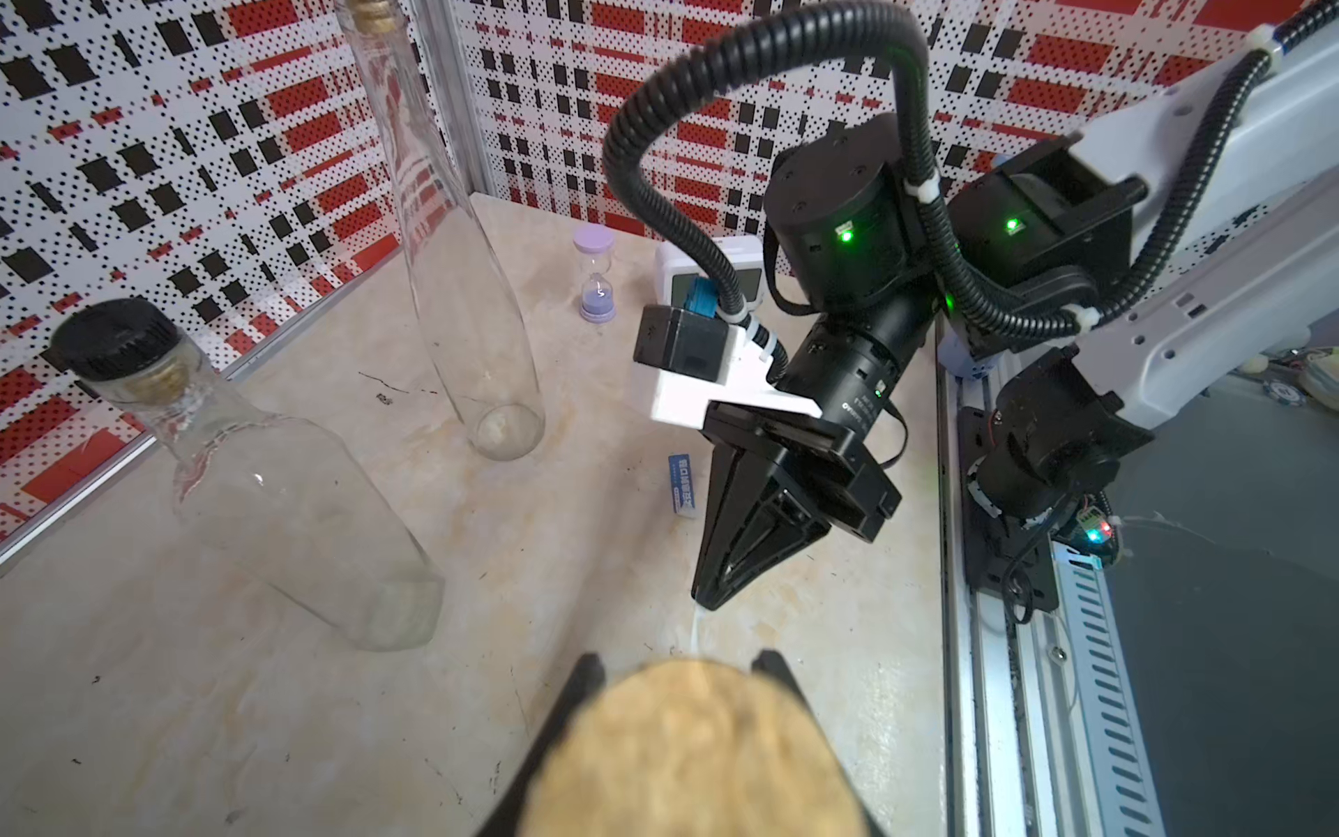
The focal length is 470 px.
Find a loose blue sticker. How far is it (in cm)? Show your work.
Pixel: (681, 484)
Opposite edges: (676, 454), (687, 517)
Size in pixels = sqrt((687 - 676)^2 + (517 - 454)^2) = 64 px
Physical size ≈ 5.8 cm
Depth = focal length * physical size / size in pixels = 470 * 5.8 / 64 = 42.6 cm
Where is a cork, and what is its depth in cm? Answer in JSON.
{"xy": [689, 754], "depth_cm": 6.6}
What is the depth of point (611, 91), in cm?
61.9
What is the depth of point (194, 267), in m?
0.476
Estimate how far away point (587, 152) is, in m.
0.688
